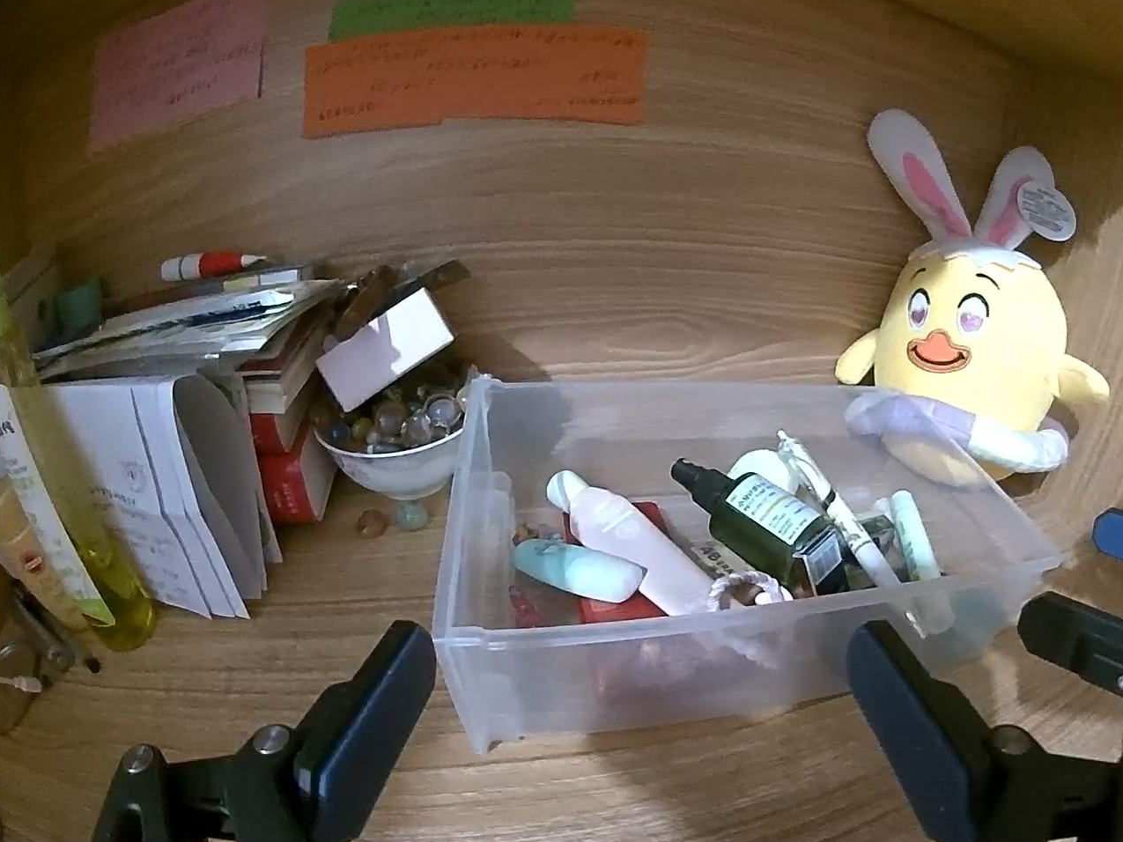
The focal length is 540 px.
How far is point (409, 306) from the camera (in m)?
0.252
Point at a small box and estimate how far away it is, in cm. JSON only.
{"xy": [297, 478], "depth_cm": 24.4}
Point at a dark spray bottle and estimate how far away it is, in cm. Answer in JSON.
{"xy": [762, 522], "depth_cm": 25.5}
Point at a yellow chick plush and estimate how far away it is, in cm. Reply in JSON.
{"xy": [972, 336], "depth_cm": 29.2}
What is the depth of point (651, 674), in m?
0.173
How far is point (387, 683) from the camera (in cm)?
8.6
